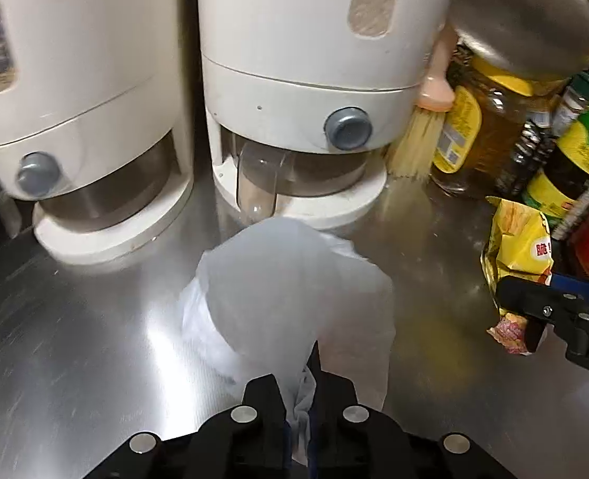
Query: For this image, determine the depth of the crumpled white plastic bag at pixel x=290, y=299.
Result: ~4.1in.
Query: What's the depth of pixel x=472, y=285 in this frame?
Result: ~8.9in.
Query: How much distance lies between the crumpled white plastic bag at pixel x=290, y=299 and the packet at pixel x=518, y=251, point to point?
Result: ~4.9in.
Query: is the packet at pixel x=518, y=251 further away than 8in from cam
Reply YES or NO.
Result: NO.
Query: Is pixel x=341, y=303 in excess of 2.6in from the lens? Reply YES or NO.
Result: YES.
Query: For this photo, is pixel x=236, y=302 or the steel counter at pixel x=63, y=378 closer to the camera?
Result: Pixel x=236, y=302.
Query: Distance, pixel x=252, y=402 to pixel x=141, y=132?
Result: ~6.4in.
Query: Length of the straight line joining pixel x=236, y=302 and the steel counter at pixel x=63, y=378?
Result: ~6.0in.
